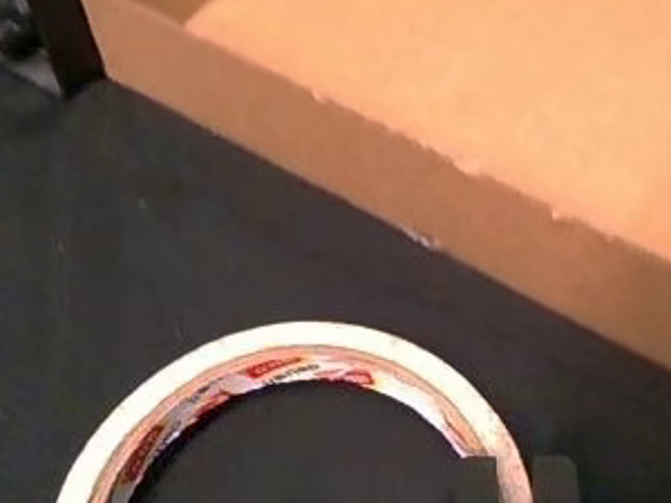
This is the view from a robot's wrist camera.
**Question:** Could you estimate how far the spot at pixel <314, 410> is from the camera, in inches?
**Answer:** 8.2 in.

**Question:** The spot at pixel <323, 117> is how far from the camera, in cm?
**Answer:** 22.4 cm.

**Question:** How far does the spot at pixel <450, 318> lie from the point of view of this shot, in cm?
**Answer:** 22.1 cm.

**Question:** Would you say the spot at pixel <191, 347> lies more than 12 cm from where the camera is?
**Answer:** Yes.

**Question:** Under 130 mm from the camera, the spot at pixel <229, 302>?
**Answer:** No.

